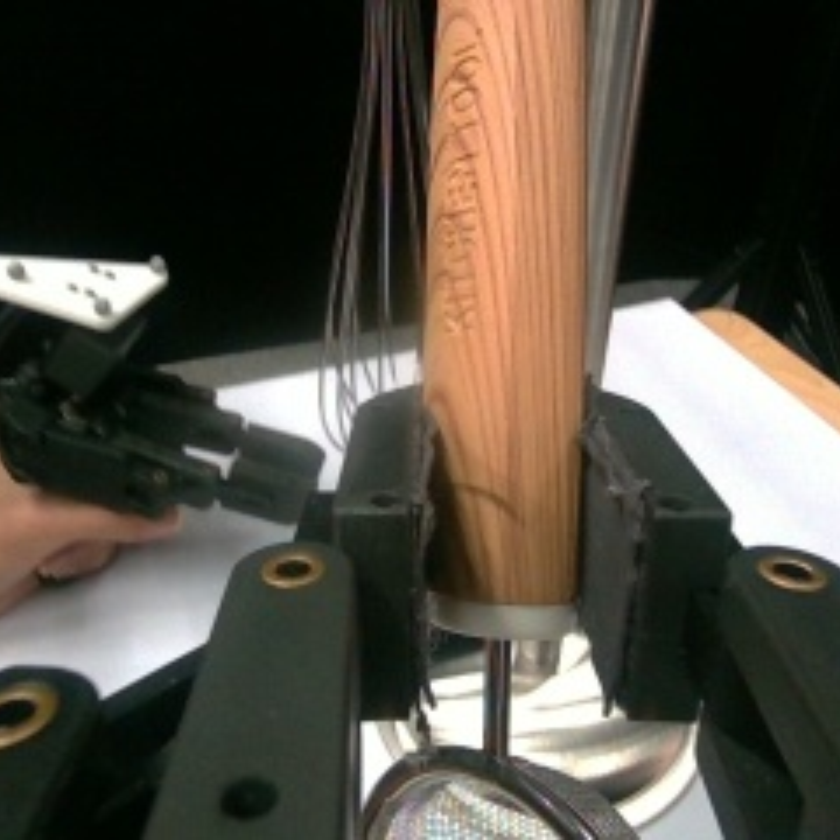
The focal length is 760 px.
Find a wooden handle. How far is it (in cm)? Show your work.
Location: (509, 166)
Opposite edges: (428, 302), (582, 302)
Span in pixels = 582 - 428 = 154 px
Physical span ≈ 2.0 cm
Depth = focal length × physical span / span in pixels = 760 × 2.0 / 154 = 9.9 cm
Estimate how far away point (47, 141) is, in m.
1.028
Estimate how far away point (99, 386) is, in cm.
31.6
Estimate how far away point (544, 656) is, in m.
0.318
